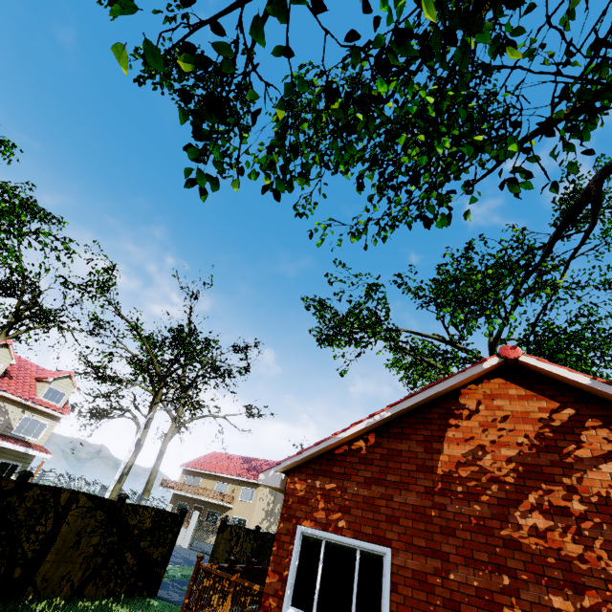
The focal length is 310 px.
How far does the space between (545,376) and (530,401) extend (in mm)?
670

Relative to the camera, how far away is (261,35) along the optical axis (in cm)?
128

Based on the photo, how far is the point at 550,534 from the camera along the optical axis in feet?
16.7

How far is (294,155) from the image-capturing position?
253cm

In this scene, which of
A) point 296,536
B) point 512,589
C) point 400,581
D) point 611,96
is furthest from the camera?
point 296,536

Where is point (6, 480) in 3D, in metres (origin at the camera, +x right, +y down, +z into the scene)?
(-7.40, 4.31, 7.55)

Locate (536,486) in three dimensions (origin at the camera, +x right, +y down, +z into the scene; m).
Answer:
(4.16, 3.25, 5.52)

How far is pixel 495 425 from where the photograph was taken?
20.8 ft

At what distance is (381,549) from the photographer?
5844mm

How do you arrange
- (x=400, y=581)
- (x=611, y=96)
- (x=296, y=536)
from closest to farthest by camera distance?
1. (x=611, y=96)
2. (x=400, y=581)
3. (x=296, y=536)

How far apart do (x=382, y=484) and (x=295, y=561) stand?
7.77 ft

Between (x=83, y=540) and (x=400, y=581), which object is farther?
(x=83, y=540)

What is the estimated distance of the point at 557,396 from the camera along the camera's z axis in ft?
20.4

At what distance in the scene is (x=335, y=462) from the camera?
720 centimetres

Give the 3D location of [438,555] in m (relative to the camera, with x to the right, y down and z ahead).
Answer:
(2.38, 4.47, 5.49)

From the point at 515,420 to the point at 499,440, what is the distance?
0.55 metres

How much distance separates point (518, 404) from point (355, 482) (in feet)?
12.7

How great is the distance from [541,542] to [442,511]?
152 cm

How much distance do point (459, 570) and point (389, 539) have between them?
1.21 meters

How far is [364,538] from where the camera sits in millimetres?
6070

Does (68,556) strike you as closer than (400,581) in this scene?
No

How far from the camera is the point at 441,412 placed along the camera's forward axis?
273 inches

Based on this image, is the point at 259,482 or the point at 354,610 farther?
the point at 259,482
